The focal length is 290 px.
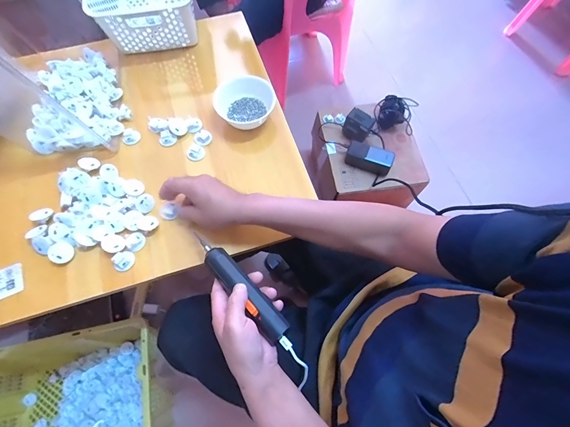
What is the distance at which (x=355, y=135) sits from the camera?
2.865 ft

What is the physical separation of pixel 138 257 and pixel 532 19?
2463 millimetres

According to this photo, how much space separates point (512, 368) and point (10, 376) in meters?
1.12

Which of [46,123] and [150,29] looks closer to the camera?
[46,123]

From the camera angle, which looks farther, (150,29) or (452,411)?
(150,29)

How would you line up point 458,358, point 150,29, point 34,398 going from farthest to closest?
point 34,398
point 150,29
point 458,358

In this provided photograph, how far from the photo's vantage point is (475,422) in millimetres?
208

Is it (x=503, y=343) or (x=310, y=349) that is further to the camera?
(x=310, y=349)

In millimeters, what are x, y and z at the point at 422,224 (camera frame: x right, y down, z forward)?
(168, 14, 359)

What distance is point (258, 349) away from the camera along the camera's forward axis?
35.1 cm

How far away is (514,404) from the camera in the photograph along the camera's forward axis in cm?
19.4

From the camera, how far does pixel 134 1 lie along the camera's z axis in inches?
27.21

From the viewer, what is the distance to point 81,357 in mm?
843

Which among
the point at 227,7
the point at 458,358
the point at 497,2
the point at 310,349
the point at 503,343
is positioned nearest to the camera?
the point at 503,343

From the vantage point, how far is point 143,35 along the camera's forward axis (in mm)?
609

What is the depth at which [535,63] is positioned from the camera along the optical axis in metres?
1.43

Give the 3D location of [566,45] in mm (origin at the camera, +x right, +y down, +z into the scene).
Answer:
(1702, -1020, 1771)

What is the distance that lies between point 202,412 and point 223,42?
129.1 centimetres

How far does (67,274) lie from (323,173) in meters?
0.71

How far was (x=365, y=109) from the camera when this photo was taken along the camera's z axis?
93.2cm

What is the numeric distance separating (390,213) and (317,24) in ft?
3.01

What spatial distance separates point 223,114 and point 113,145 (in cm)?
21.7

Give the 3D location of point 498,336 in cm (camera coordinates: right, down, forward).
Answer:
(16.5, 9.5, 22.6)
